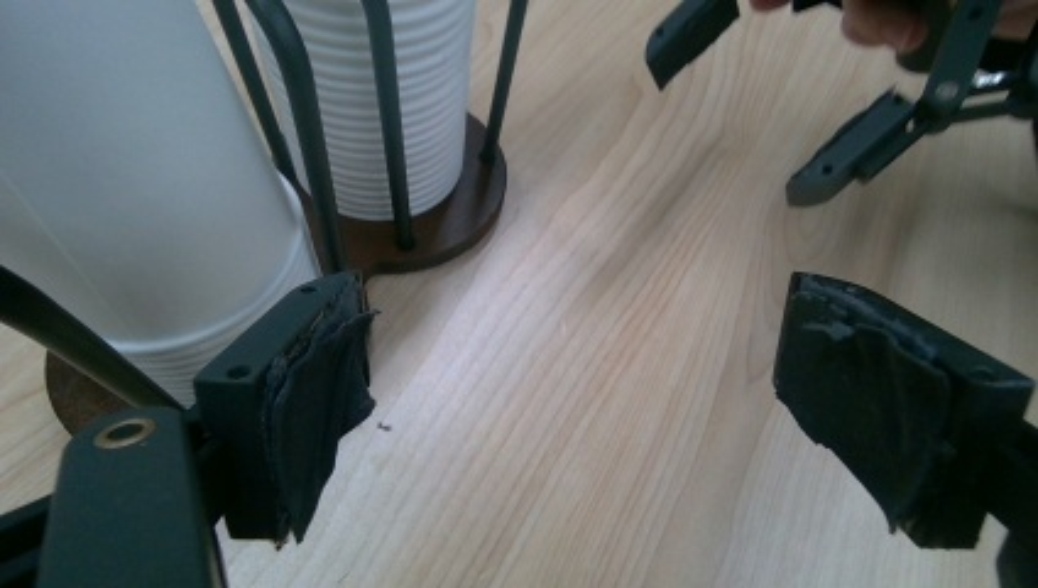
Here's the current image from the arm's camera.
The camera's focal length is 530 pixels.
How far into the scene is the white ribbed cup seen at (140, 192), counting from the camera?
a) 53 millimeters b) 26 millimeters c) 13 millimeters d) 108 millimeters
d
